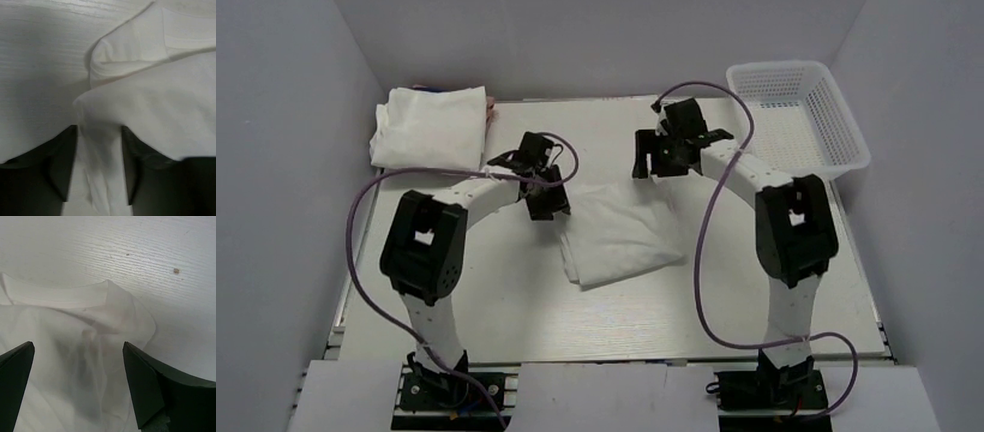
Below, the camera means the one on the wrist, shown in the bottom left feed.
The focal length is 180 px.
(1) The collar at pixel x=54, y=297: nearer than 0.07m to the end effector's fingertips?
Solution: no
